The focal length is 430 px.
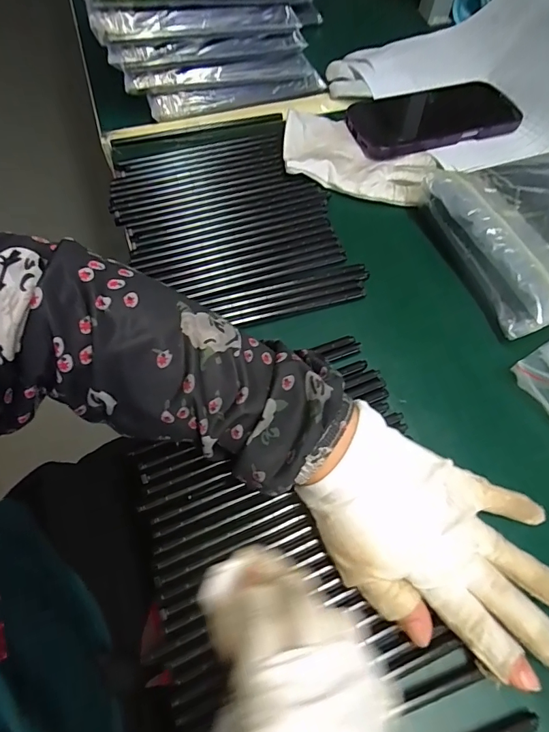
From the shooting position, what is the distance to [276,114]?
45.9 centimetres

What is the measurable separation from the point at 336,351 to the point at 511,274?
139 millimetres

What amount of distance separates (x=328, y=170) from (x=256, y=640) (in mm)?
374

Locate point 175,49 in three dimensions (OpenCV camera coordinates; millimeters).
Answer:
(-94, -299, 405)

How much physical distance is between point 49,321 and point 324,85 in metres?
0.433

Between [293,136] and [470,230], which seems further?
[293,136]

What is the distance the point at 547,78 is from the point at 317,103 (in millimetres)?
240

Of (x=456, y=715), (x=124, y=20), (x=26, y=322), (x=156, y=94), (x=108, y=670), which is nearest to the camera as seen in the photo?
(x=26, y=322)

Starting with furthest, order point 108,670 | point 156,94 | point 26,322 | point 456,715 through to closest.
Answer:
point 156,94
point 108,670
point 456,715
point 26,322

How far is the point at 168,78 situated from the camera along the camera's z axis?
42.2cm

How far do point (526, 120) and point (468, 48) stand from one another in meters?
0.136

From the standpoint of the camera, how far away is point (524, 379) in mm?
303

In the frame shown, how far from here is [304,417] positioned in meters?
0.214

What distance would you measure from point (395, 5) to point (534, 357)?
59.7 centimetres

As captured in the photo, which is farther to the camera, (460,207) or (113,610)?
(113,610)

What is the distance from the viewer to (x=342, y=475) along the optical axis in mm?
222

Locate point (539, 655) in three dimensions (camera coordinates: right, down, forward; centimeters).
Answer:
(14.0, 15.3, 22.7)

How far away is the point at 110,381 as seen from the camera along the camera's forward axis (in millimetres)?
200

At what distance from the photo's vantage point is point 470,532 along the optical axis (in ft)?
0.789

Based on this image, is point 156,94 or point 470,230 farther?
point 156,94

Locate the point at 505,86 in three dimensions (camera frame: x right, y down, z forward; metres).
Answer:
(0.252, -0.304, 0.468)

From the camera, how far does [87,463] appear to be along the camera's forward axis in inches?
18.54

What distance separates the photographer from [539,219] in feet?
1.088
